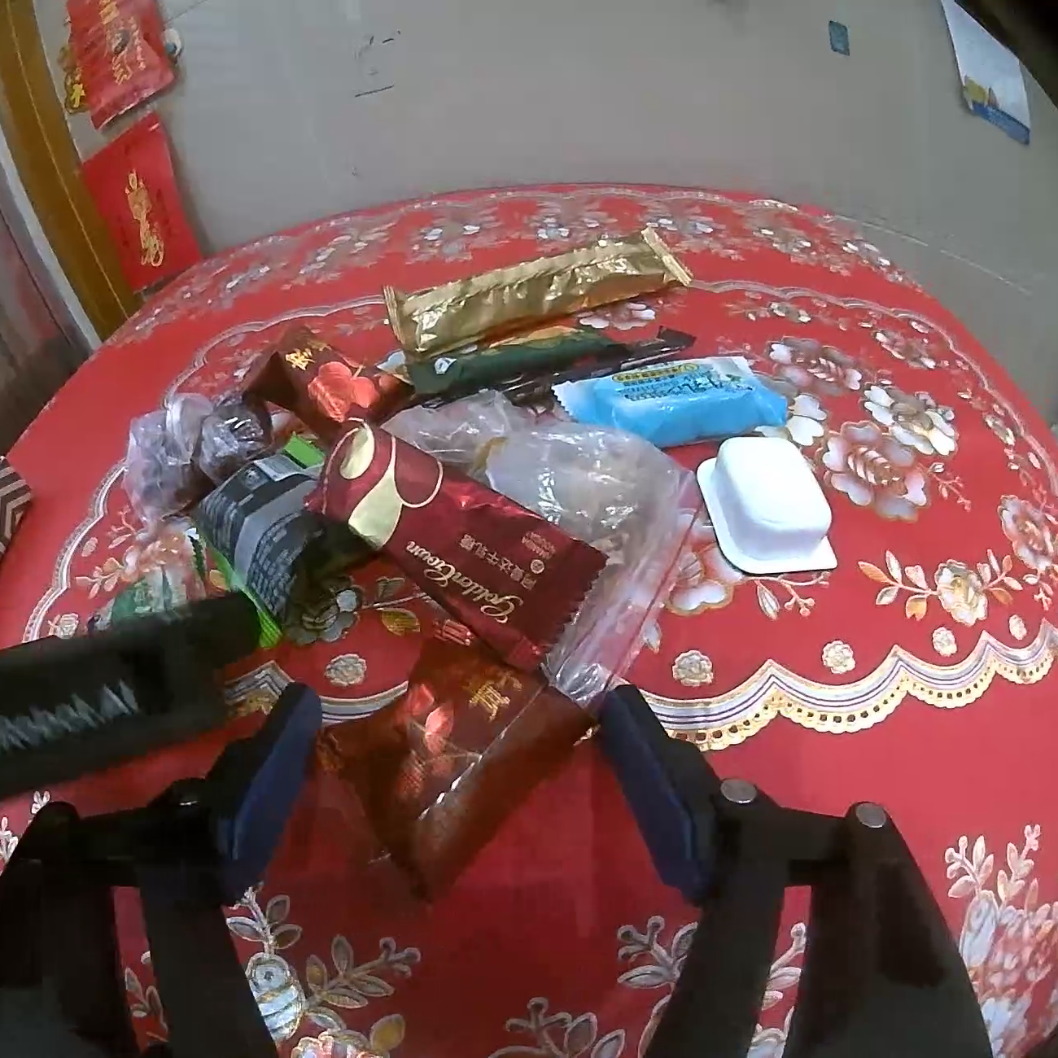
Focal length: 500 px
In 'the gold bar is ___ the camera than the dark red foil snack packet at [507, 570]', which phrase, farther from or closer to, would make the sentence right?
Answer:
Farther from
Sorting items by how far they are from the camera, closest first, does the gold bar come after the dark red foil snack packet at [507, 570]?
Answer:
Yes
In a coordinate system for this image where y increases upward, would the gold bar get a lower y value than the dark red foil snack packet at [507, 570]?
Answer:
No
